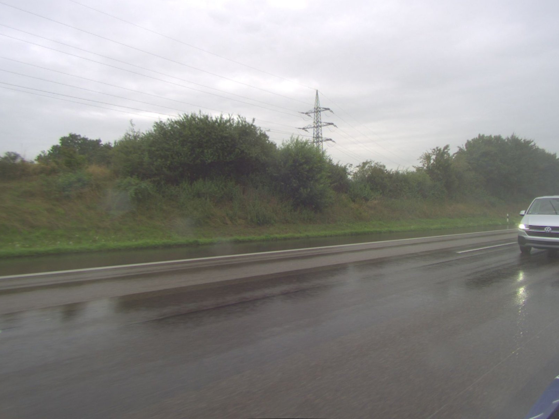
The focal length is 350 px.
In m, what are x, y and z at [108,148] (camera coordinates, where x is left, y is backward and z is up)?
(9.83, -20.17, 3.36)

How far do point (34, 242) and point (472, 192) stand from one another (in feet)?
151

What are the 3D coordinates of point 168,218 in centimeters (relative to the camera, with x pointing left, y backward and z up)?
(548, -1726, -43)

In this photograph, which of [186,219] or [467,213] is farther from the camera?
[467,213]

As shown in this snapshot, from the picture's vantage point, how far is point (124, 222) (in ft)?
51.5

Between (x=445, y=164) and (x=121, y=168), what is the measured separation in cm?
3632

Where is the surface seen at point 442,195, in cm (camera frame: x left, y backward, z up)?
(-1796, -3782, 149)

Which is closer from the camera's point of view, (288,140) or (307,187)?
(307,187)

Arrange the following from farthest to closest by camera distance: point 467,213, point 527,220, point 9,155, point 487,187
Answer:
point 487,187 → point 467,213 → point 9,155 → point 527,220

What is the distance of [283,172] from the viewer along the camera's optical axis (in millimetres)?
23362

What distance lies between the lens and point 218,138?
72.0 ft

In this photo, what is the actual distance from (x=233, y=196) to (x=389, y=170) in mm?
20158

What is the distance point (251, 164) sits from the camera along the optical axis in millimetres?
24500

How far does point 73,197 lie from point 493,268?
16.6 meters

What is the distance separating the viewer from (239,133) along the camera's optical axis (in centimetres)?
2286

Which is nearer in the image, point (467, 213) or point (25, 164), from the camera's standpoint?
point (25, 164)

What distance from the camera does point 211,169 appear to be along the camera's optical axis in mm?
22227

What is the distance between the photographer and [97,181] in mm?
18080

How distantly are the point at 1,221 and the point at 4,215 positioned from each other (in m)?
0.31

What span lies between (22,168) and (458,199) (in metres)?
41.3

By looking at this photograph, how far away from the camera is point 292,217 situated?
21.4 m

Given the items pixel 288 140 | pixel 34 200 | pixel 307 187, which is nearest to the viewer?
pixel 34 200

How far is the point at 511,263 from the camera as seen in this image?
29.1 ft
